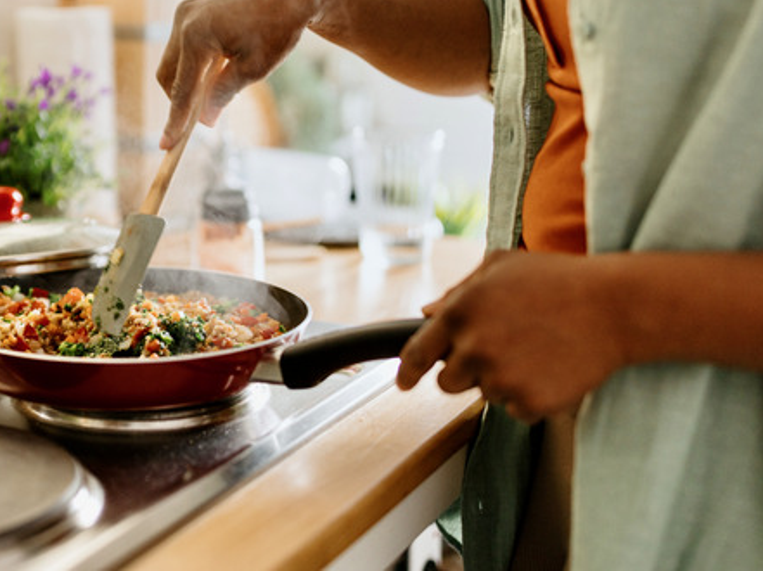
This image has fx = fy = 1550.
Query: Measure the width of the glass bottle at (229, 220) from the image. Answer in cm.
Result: 6.2 centimetres
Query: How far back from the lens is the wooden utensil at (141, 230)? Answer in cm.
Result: 116.0 centimetres
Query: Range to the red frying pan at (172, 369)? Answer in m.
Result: 1.047 metres
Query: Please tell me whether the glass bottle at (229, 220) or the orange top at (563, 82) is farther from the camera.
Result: the glass bottle
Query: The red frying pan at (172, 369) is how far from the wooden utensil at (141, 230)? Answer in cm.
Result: 14.7 centimetres
